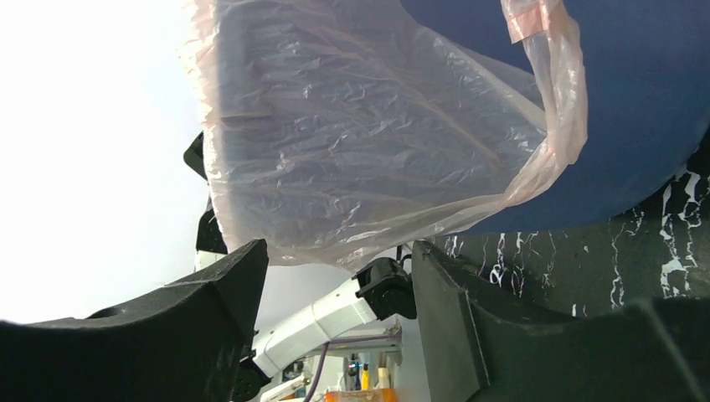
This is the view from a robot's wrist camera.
the trash bag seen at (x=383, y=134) offset left or right of the gripper = 2.0 cm to the right
the trash bag camera depth = 15.4 cm
